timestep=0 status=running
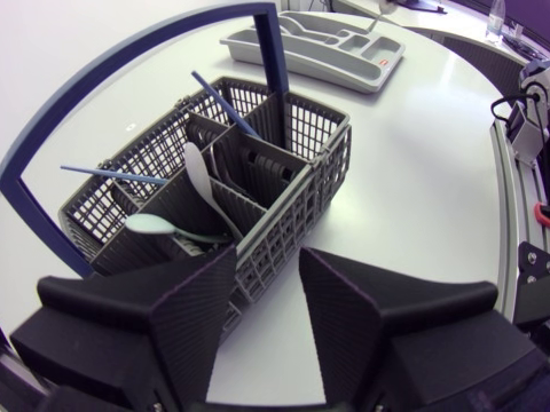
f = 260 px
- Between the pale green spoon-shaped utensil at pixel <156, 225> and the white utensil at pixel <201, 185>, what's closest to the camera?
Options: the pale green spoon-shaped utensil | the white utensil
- the pale green spoon-shaped utensil
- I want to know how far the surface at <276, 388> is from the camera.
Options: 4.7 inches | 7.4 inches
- 7.4 inches
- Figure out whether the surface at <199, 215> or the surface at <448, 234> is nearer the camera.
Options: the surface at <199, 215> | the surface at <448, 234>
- the surface at <199, 215>
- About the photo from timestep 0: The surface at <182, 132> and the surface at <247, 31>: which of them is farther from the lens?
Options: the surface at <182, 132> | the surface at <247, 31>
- the surface at <247, 31>
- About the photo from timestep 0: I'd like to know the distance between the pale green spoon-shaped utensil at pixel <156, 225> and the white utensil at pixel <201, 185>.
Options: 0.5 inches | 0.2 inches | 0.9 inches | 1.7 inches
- 1.7 inches
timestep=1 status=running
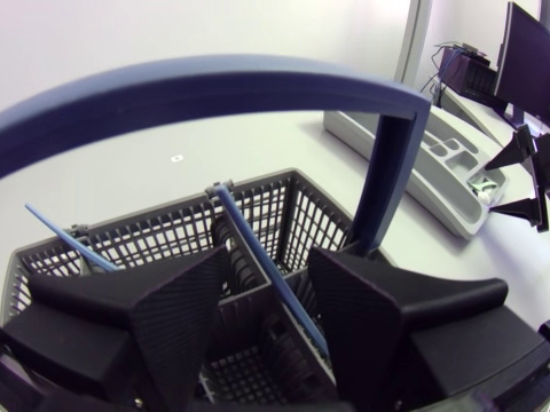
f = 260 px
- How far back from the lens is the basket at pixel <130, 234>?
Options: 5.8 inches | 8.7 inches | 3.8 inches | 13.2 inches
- 5.8 inches
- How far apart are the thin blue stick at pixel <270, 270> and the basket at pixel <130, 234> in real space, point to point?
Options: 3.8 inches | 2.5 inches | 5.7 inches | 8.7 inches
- 3.8 inches
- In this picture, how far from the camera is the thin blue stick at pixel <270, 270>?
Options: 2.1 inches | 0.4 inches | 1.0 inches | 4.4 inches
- 4.4 inches
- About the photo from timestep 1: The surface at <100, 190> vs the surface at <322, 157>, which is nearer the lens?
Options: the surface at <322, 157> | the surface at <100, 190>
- the surface at <100, 190>
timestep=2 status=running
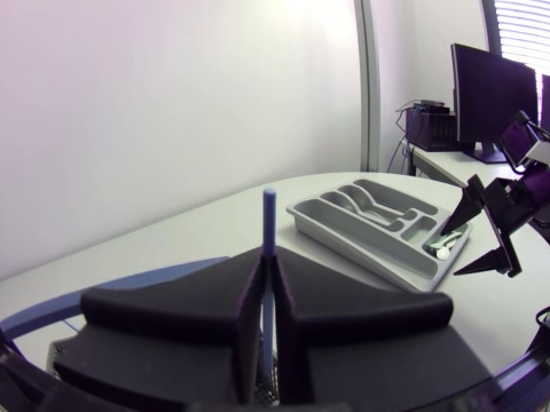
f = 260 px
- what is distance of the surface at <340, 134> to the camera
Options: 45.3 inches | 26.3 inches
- 45.3 inches
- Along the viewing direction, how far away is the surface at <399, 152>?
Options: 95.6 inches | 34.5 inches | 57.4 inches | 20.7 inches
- 57.4 inches
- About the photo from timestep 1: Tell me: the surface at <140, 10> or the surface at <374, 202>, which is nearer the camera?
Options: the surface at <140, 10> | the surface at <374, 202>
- the surface at <374, 202>
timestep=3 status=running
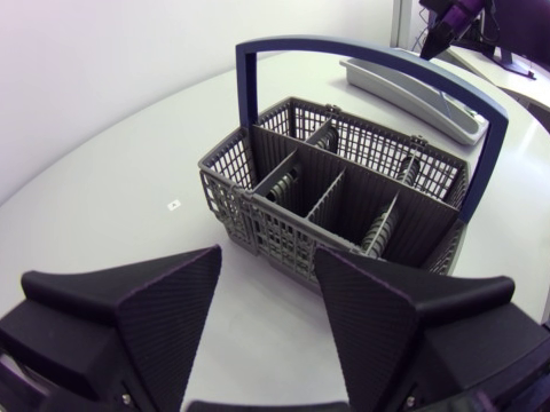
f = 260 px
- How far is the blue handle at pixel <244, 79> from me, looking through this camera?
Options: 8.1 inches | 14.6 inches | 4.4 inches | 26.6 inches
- 8.1 inches
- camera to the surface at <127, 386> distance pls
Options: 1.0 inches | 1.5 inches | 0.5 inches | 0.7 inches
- 1.5 inches
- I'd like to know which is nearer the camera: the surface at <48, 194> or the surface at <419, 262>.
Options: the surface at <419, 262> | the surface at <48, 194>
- the surface at <419, 262>
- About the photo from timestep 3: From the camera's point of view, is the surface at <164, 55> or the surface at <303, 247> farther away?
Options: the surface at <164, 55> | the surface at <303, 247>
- the surface at <164, 55>
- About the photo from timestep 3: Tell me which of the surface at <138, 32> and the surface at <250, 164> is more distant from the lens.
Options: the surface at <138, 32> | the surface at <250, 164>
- the surface at <138, 32>
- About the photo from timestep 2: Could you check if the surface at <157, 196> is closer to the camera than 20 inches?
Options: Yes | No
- No
